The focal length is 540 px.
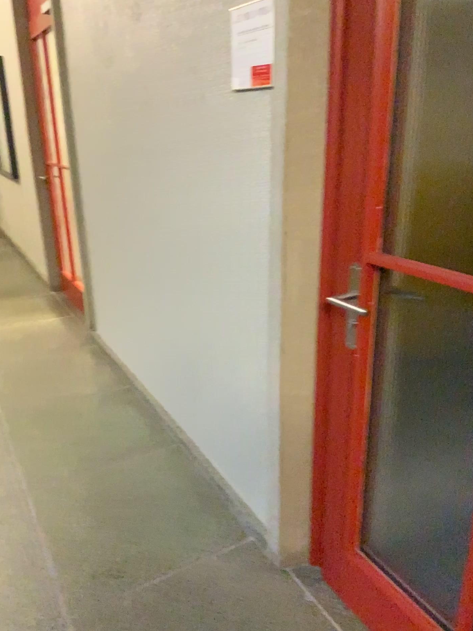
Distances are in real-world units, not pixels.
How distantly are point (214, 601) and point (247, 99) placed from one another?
152 cm

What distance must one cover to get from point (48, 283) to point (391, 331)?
3.98 metres

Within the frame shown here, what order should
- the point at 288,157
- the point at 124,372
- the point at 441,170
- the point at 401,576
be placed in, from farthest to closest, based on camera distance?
the point at 124,372, the point at 441,170, the point at 401,576, the point at 288,157

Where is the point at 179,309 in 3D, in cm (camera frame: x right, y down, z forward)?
(-24, -3, 228)

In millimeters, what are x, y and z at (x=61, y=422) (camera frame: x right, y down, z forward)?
(-873, 533, 2668)

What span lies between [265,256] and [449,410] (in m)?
1.08

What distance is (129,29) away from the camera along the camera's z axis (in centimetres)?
221

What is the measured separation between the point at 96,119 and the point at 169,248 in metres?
1.07

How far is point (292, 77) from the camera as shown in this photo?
1.31 meters

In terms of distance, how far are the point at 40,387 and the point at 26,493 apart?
0.94m

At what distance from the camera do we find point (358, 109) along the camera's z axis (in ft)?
4.06

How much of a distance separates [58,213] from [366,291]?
363cm

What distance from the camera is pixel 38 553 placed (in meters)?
1.87

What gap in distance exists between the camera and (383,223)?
4.17 feet

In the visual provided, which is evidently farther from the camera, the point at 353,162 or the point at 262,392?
the point at 262,392

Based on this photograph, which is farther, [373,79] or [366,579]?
[366,579]

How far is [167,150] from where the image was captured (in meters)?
2.10

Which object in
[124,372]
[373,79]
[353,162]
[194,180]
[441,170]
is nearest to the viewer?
[373,79]

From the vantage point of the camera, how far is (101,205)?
3051mm

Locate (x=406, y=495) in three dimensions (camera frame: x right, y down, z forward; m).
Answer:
(0.63, 0.67, 2.00)

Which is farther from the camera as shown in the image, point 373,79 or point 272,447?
point 272,447

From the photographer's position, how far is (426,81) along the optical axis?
2.26 m

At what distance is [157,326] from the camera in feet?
8.45
